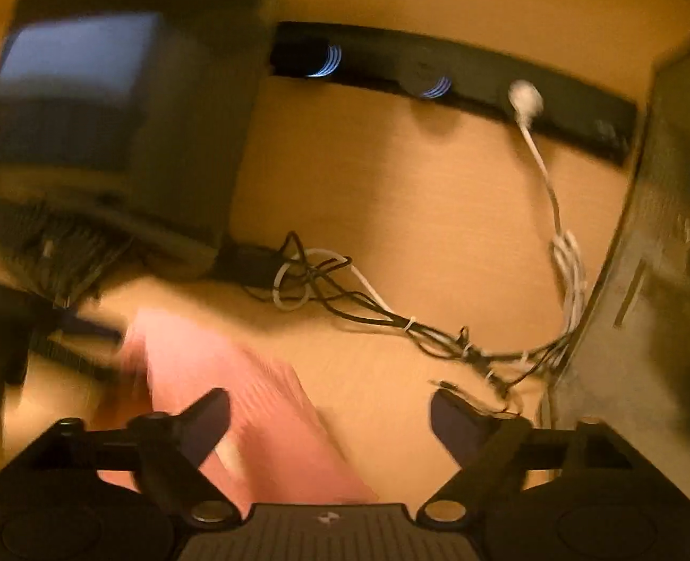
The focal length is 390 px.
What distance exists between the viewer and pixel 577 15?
37.7cm

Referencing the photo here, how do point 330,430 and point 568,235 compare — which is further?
point 568,235

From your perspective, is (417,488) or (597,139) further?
(597,139)

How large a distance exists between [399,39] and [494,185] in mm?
236

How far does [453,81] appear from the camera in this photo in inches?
18.16

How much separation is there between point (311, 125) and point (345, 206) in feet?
0.43

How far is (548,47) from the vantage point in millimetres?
406

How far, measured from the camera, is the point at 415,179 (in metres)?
0.53

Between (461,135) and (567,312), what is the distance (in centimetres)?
27.4

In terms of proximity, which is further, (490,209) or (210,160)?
(490,209)

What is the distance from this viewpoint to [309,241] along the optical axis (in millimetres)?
588

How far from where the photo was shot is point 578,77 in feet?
1.32

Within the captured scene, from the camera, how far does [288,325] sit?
493 mm

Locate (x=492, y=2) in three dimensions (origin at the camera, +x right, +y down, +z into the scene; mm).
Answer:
(203, -378, 418)

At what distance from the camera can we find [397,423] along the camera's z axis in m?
0.38

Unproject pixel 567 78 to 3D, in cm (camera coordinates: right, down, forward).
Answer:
(28.6, -26.1, 40.6)

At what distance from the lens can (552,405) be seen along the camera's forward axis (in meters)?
0.40

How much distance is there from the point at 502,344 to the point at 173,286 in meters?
0.46

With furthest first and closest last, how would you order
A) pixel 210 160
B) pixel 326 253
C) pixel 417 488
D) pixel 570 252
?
1. pixel 326 253
2. pixel 570 252
3. pixel 210 160
4. pixel 417 488

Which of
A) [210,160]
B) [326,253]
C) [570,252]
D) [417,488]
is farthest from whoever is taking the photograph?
[326,253]

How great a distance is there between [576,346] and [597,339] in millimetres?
56

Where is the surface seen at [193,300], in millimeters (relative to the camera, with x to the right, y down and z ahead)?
(-192, 24, 483)

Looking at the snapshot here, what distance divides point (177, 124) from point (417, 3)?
367 mm
